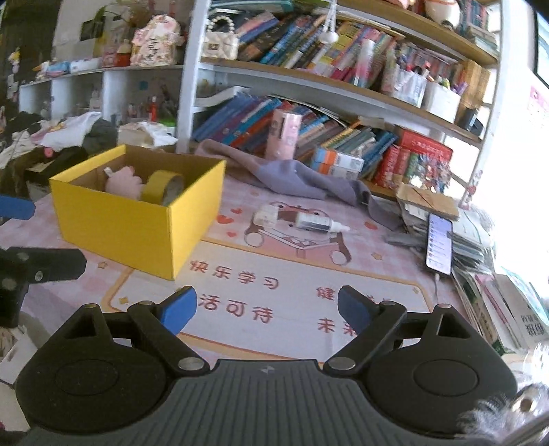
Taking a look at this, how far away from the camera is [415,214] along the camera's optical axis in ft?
1.768

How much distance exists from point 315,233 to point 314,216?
0.034 m

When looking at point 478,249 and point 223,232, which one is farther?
point 478,249

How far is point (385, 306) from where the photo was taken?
8.7cm

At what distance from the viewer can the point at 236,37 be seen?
57.8 cm

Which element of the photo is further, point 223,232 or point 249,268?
point 223,232

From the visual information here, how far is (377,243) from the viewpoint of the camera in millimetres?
534

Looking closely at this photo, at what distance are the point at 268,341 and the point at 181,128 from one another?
2.189ft

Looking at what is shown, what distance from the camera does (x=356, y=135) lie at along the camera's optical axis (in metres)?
0.719

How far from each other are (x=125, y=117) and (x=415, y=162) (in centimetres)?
112.9

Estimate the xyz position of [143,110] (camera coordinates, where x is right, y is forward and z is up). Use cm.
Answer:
(-49.8, 87.2, 48.2)

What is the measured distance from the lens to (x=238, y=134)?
2.556ft

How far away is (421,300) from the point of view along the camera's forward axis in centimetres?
39.2

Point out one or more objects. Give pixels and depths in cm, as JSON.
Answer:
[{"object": "white dropper bottle", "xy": [317, 222], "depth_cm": 51.3}, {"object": "small cream box", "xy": [266, 216], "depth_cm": 49.9}, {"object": "yellow tape roll", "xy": [161, 187], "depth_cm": 41.7}, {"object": "pink plush toy", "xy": [124, 184], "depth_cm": 42.9}]

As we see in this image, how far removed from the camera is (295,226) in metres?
0.533

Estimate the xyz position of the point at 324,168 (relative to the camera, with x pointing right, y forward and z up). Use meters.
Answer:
(0.171, 0.727, 0.178)

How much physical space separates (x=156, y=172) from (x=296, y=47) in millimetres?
558

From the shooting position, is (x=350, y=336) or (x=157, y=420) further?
(x=350, y=336)
